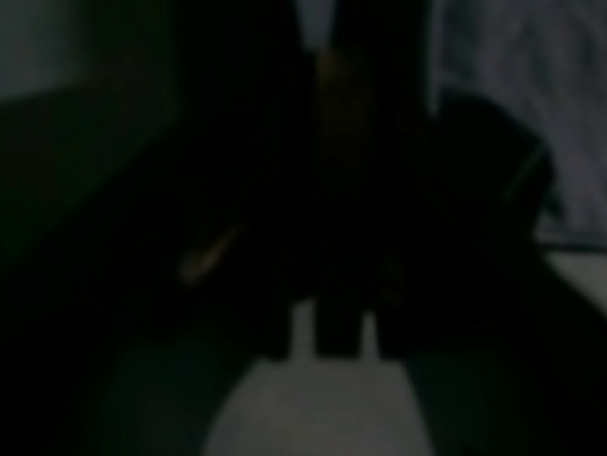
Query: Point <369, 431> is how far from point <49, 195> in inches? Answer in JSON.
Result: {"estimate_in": 2.6}
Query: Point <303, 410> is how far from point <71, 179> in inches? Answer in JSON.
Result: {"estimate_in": 2.0}
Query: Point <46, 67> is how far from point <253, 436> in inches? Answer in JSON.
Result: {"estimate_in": 2.4}
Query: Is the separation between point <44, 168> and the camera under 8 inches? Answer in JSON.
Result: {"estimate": true}
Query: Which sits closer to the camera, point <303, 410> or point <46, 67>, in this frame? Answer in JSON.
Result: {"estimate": "point <46, 67>"}
